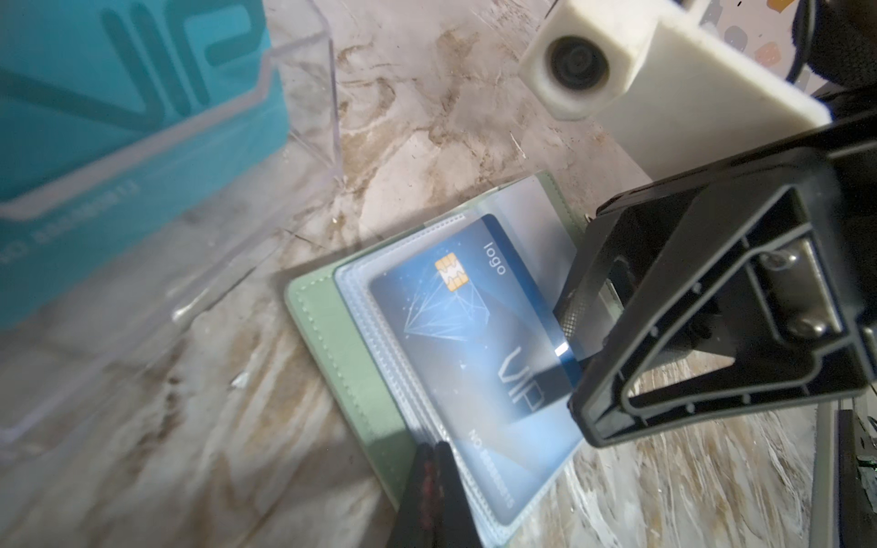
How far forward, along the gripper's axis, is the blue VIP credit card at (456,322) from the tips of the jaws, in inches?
1.1
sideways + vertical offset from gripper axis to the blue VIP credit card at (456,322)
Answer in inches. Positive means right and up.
[0.4, 1.2]
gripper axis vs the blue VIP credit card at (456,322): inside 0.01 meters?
No.
